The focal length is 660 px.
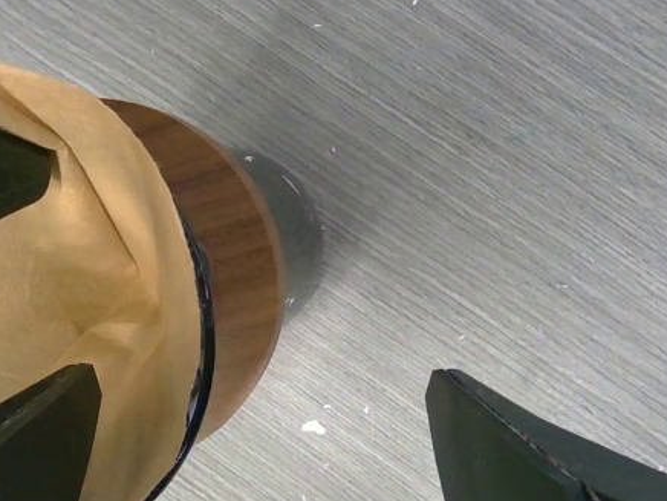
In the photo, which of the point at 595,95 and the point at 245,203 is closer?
the point at 245,203

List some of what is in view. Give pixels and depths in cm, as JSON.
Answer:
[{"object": "collar", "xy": [236, 264], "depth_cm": 16.7}]

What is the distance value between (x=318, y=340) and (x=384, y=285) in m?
0.04

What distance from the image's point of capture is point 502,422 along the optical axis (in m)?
0.11

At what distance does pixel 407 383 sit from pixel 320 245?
0.08m

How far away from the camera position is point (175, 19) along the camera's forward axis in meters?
0.31

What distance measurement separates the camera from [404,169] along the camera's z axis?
0.990 ft

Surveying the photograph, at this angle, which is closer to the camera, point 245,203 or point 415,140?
point 245,203

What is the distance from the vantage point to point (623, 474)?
0.09 metres

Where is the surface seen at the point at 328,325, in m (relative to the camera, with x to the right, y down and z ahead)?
(-0.003, 0.036, 0.311)

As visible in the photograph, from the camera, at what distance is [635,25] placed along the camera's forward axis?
287 mm

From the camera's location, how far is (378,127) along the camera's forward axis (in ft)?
0.99

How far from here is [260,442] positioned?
0.32 meters

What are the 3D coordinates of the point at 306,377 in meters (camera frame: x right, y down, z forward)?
(-0.013, 0.061, 0.315)

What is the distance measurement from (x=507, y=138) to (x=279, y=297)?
0.544 ft

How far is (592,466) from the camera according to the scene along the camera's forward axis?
3.54 inches

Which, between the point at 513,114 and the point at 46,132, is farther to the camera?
the point at 513,114

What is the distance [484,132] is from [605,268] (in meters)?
0.08
